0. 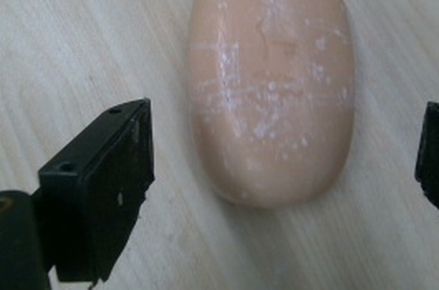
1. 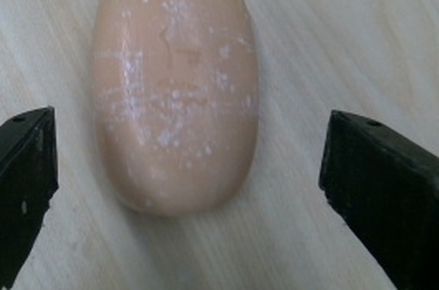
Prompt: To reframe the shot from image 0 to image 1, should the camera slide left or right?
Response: Right

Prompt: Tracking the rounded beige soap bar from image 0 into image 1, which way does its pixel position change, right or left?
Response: Left

